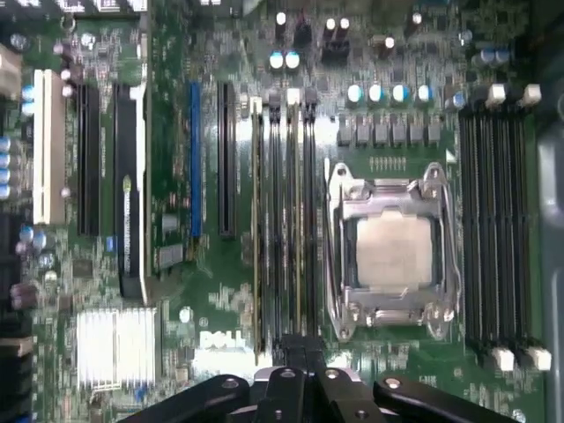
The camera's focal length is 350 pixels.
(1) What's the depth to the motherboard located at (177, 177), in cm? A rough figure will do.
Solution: 17 centimeters.
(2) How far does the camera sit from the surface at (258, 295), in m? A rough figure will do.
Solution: 0.20 meters.
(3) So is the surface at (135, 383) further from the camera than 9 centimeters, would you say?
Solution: Yes.
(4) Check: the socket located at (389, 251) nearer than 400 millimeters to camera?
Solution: Yes.
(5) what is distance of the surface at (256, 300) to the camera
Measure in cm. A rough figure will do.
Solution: 20 centimeters.
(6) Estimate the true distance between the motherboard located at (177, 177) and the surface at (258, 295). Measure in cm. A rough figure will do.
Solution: 8 centimeters.
